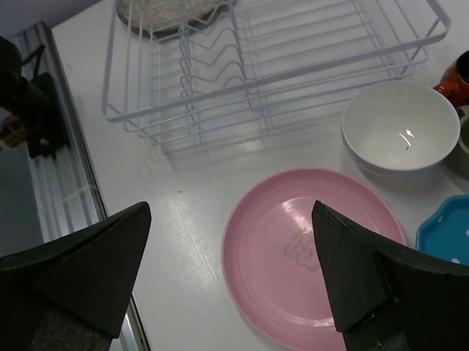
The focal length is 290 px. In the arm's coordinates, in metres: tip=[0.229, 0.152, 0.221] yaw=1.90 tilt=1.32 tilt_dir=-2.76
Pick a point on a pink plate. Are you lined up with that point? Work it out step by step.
Pink plate: pixel (272, 273)
Where the gripper would land if lowered vertically: (273, 265)
Error right in the picture ≈ -0.002 m
Error up in the picture ≈ -0.009 m
Picture right, in the arm's axes = (cos(yaw), sin(yaw)) = (cos(1.90), sin(1.90)) = (-0.323, 0.946)
Picture up, in the arm's axes = (-sin(yaw), cos(yaw)) = (-0.946, -0.323)
Move = error right · picture right + error up · picture up = -0.002 · (-0.323, 0.946) + (-0.009) · (-0.946, -0.323) = (0.009, 0.001) m
Target = tip + move = (0.229, 0.152) + (0.009, 0.001) = (0.238, 0.153) m
Length of the move = √(0.009² + 0.001²) = 0.009 m
Lined up (within 0.02 m)? 0.009 < 0.02, so yes
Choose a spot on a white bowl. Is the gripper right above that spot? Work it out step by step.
White bowl: pixel (401, 127)
Where the gripper would land if lowered vertically: (273, 265)
Error right in the picture ≈ 0.167 m
Error up in the picture ≈ 0.157 m
Picture right, in the arm's axes = (cos(yaw), sin(yaw)) = (cos(1.90), sin(1.90)) = (-0.323, 0.946)
Picture up, in the arm's axes = (-sin(yaw), cos(yaw)) = (-0.946, -0.323)
Move = error right · picture right + error up · picture up = 0.167 · (-0.323, 0.946) + 0.157 · (-0.946, -0.323) = (-0.202, 0.107) m
Target = tip + move = (0.229, 0.152) + (-0.202, 0.107) = (0.027, 0.259) m
Length of the move = √((-0.202)² + 0.107²) = 0.229 m
Lined up (within 0.02 m)? 0.229 ≥ 0.02, so no
